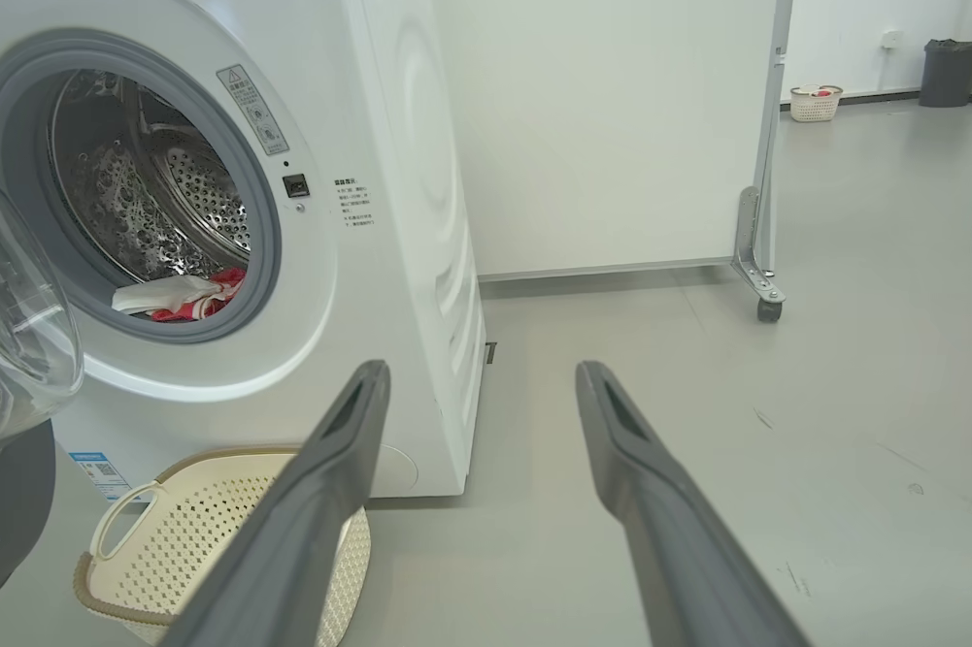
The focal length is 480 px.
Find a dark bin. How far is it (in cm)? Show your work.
Location: (953, 72)
Opposite edges: (951, 106), (958, 42)
Span in the image = √((958 − 951)² + (106 − 42)²) = 64 px
Real span ≈ 28.2 cm
Distance = focal length × real span ÷ span in the image = 480 × 28.2 ÷ 64 = 211.5 cm
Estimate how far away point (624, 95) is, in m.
0.882
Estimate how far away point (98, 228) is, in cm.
56.8
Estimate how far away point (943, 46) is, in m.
2.025
